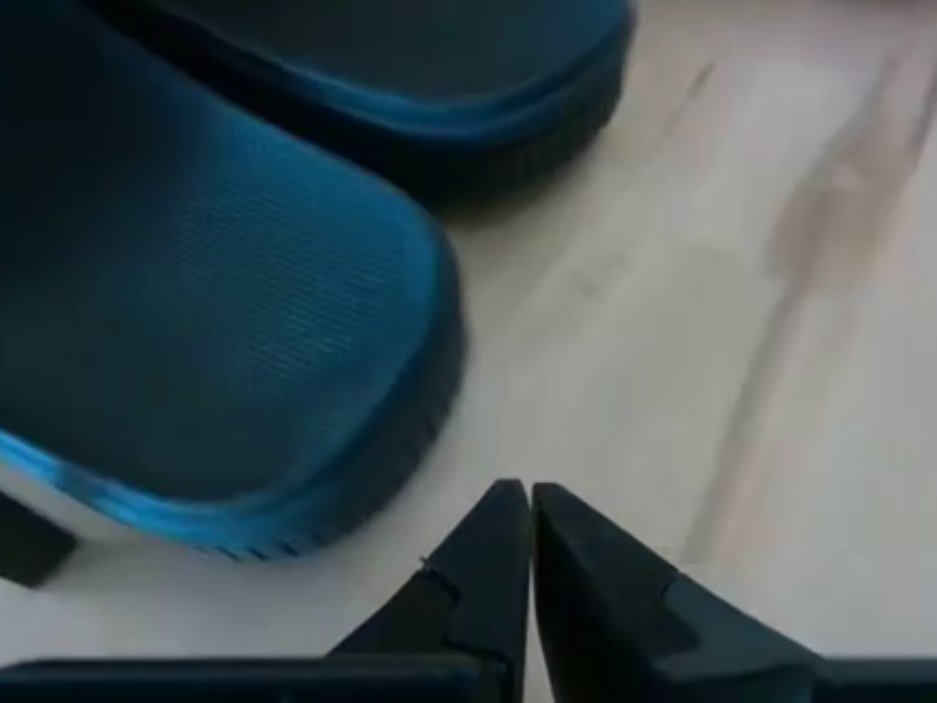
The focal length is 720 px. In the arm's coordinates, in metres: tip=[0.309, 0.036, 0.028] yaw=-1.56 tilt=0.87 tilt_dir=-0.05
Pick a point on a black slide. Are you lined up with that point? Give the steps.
Black slide: pixel (446, 80)
Where the gripper would land if lowered vertically: (513, 557)
Error right in the image ≈ -0.015 m
Error up in the image ≈ 0.084 m
Image right, in the arm's axes = (cos(yaw), sin(yaw)) = (cos(-1.56), sin(-1.56)) = (0.011, -1.000)
Image up, in the arm's axes = (-sin(yaw), cos(yaw)) = (1.000, 0.011)
Move = error right × image right + error up × image up = -0.015 × (0.011, -1.000) + 0.084 × (1.000, 0.011) = (0.084, 0.016) m
New position = tip + move = (0.309, 0.036) + (0.084, 0.016) = (0.393, 0.052) m
Distance to move = √(0.084² + 0.016²) = 0.086 m
Lined up (within 0.02 m)? 0.086 ≥ 0.02, so no
